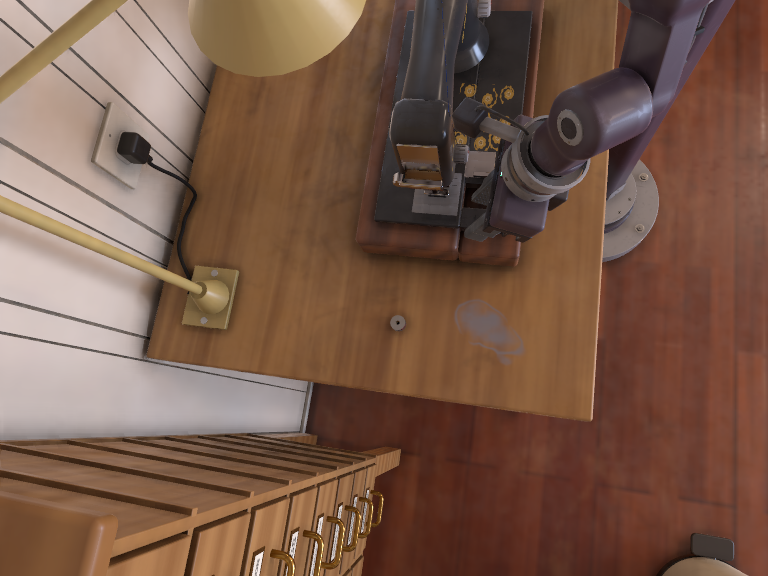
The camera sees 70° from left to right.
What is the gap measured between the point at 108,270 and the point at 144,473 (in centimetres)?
31.4

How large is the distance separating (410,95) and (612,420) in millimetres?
1197

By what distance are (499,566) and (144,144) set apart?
51.24 inches

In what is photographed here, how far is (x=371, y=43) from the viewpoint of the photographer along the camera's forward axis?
872 millimetres

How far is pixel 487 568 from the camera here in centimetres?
141.8

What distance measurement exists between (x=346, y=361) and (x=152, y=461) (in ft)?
0.877

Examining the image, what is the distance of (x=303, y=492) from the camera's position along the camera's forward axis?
0.648m

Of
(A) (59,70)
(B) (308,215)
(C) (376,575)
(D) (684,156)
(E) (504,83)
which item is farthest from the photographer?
(D) (684,156)

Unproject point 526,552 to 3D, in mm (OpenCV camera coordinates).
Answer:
(369, 685, 1412)

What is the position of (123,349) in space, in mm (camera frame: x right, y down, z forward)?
(-368, 87, 771)

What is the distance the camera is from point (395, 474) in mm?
1512

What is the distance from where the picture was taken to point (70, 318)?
672mm

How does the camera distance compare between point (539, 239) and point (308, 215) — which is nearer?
point (539, 239)

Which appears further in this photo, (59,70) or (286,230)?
(286,230)

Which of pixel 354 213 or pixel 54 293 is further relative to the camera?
pixel 354 213

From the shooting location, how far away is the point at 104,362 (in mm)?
735

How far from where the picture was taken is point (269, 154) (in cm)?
85.3

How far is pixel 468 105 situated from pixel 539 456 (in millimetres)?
1205

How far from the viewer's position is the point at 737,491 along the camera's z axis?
136.6 centimetres

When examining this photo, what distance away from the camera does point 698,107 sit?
162.2 cm

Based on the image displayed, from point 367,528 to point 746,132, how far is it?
152.2cm

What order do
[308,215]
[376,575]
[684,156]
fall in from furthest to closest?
[684,156] > [376,575] > [308,215]

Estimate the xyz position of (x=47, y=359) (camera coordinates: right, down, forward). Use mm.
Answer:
(-394, 84, 639)
